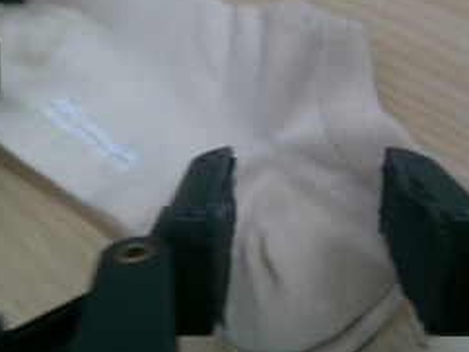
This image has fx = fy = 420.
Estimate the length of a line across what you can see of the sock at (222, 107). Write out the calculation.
Actual size ≈ 8.7 cm
Edge pixels: (119, 227), (310, 6)
Apparent size = √((310 − 119)² + (227 − 6)²) = 292 px
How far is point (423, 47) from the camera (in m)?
0.145
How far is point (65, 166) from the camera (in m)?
0.123
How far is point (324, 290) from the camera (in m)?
0.091
